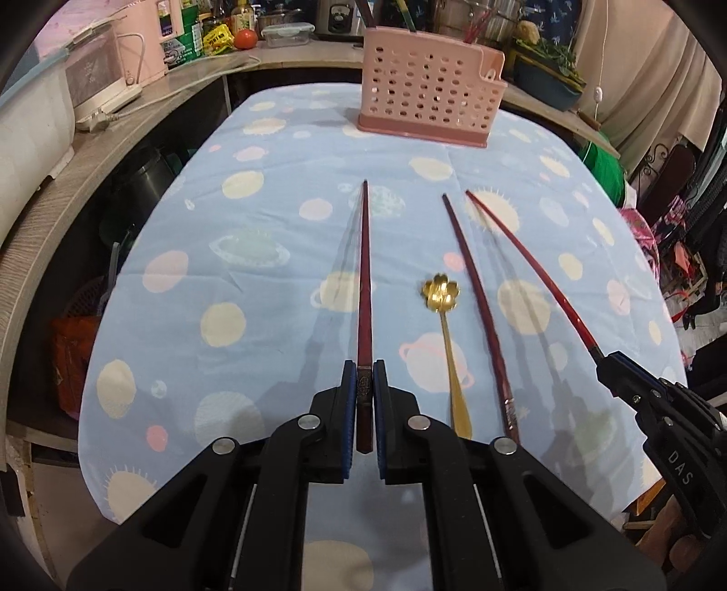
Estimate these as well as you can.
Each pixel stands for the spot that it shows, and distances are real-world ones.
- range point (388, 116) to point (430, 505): 37.2 centimeters
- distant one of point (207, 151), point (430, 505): point (207, 151)
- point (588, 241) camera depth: 25.4 centimeters
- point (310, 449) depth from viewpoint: 6.8 centimeters
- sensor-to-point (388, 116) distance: 30.1 centimeters
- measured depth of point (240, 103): 56.5 centimeters
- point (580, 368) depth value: 17.6 centimeters
